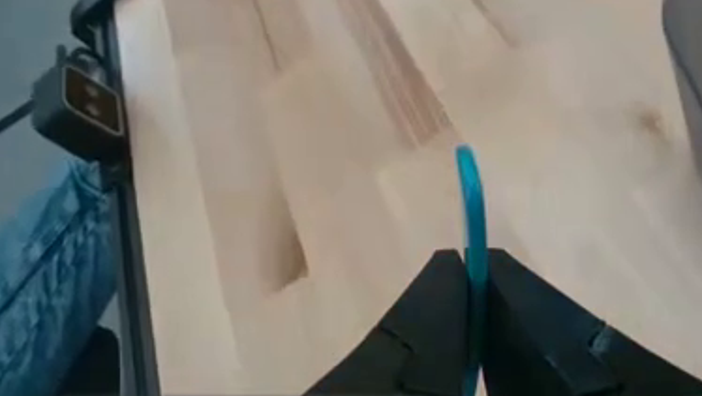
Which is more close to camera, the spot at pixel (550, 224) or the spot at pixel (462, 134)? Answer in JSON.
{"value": "spot at pixel (550, 224)"}
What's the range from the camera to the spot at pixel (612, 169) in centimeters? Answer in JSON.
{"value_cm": 23.7}
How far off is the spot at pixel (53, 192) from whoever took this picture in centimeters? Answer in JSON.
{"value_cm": 69.7}
